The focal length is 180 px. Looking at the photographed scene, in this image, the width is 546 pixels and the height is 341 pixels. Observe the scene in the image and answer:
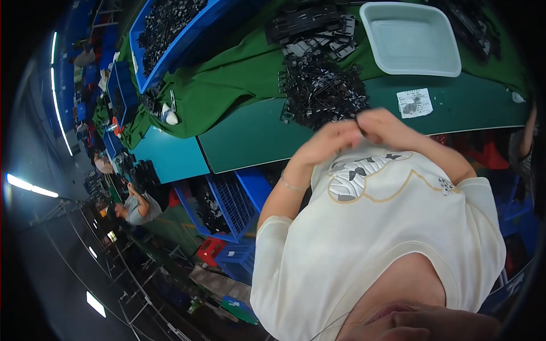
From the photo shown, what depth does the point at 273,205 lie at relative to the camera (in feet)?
1.147

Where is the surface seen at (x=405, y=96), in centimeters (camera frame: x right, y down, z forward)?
(32.5, -20.1, 31.7)

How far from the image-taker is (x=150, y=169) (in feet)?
3.291

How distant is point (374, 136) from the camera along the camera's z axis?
225 millimetres

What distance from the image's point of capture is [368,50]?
0.952 feet

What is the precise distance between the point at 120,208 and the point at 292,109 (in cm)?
192.0

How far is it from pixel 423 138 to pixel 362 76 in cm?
24.9

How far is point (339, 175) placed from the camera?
21.7 cm

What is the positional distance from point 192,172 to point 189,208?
0.997 meters

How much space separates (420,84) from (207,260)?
2887 millimetres

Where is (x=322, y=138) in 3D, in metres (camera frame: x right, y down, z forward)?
(0.071, -0.059, 0.258)

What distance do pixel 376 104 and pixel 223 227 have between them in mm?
1702

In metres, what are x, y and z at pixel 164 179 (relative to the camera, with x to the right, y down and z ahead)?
(-0.787, 0.021, 1.051)

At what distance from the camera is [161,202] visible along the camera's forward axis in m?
1.662

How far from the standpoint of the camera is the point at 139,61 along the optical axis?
1.302 feet

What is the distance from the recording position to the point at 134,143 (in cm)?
102.2

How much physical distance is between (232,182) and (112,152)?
1.404 metres

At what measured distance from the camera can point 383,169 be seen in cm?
18.6
